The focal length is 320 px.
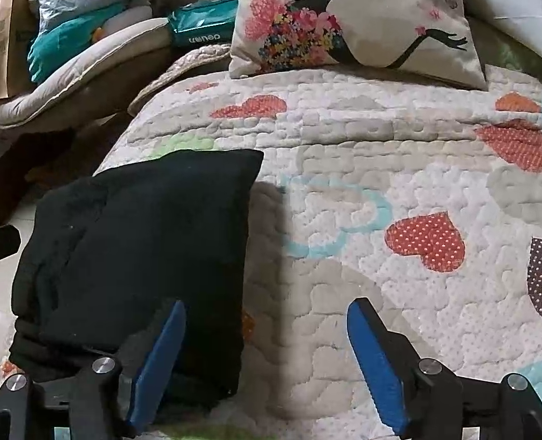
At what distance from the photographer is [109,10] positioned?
0.544 metres

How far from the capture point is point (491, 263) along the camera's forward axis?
0.192 metres

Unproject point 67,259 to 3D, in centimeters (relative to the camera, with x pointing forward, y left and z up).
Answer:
(16.5, 12.4, -2.4)

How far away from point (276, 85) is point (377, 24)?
16.0 cm

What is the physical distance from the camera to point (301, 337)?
0.184 metres

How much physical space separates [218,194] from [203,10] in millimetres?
498

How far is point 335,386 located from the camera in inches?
6.26

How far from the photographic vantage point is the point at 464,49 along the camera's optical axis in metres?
0.324

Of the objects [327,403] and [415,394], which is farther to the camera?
[327,403]

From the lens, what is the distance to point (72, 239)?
0.584 ft

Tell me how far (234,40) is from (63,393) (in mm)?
490

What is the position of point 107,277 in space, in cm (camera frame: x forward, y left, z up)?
(15.1, 8.6, -3.1)

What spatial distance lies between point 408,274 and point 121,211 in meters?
0.195

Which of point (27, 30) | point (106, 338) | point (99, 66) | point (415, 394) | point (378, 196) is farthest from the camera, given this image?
point (27, 30)

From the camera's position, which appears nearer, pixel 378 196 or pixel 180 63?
pixel 378 196

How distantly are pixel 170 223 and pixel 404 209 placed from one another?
177 mm

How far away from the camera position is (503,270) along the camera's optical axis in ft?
0.609

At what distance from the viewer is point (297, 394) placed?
0.159 meters

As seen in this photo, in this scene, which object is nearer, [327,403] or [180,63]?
[327,403]

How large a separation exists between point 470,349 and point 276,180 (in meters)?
0.207

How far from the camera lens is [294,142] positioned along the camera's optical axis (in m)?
0.313

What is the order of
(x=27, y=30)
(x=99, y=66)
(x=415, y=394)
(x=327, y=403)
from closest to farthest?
(x=415, y=394) → (x=327, y=403) → (x=99, y=66) → (x=27, y=30)

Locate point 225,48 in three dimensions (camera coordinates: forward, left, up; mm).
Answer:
(488, 77, 294)
